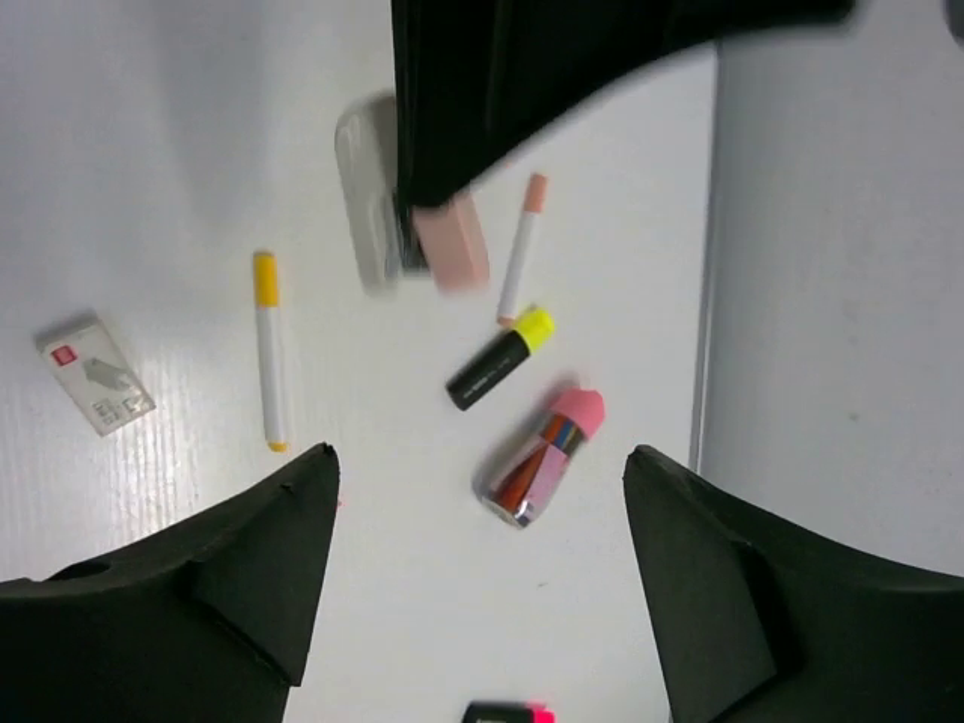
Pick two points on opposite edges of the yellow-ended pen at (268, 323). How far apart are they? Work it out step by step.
True span ≈ 12.3 cm
Edges: (264, 252), (276, 450)
Span in pixels = √((276 − 264)² + (450 − 252)²) = 198 px
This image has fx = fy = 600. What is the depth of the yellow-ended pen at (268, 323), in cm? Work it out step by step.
Distance from the camera = focal length × true span ÷ span in pixels = 600 × 12.3 ÷ 198 = 37.3 cm
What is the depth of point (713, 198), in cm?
61.6
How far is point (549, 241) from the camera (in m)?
0.487
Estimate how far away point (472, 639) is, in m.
0.506
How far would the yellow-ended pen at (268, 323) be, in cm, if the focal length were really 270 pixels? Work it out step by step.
Distance from the camera = focal length × true span ÷ span in pixels = 270 × 12.3 ÷ 198 = 16.8 cm
